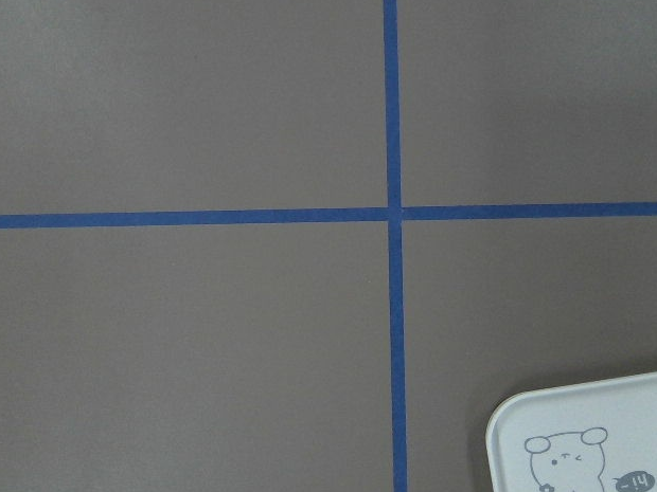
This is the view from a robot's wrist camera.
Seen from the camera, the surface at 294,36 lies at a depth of 36.5 cm.
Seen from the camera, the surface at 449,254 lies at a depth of 35.8 cm.
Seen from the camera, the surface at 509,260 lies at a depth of 35.7 cm.
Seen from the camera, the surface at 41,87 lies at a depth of 36.7 cm.
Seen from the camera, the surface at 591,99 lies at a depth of 36.0 cm.
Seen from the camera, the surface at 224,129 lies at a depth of 36.4 cm.
